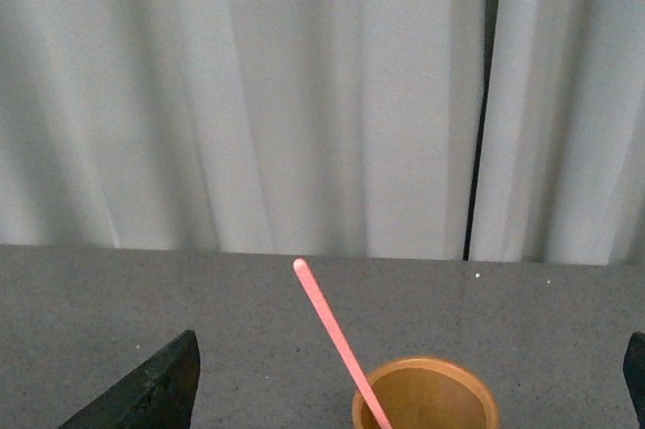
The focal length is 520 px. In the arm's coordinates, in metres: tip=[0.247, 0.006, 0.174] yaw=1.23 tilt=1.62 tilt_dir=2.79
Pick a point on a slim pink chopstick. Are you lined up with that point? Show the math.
Slim pink chopstick: pixel (343, 352)
Where the gripper would land if lowered vertically: below the picture
Error right in the picture ≈ -0.020 m
Error up in the picture ≈ 0.136 m
Picture right, in the arm's axes = (cos(yaw), sin(yaw)) = (cos(1.23), sin(1.23)) = (0.334, 0.942)
Picture up, in the arm's axes = (-sin(yaw), cos(yaw)) = (-0.942, 0.334)
Move = error right × picture right + error up × picture up = -0.020 × (0.334, 0.942) + 0.136 × (-0.942, 0.334) = (-0.135, 0.027) m
New position = tip + move = (0.247, 0.006) + (-0.135, 0.027) = (0.112, 0.033) m
Distance to move = √((-0.135)² + 0.027²) = 0.138 m
Lined up (within 0.02 m)? 0.138 ≥ 0.02, so no
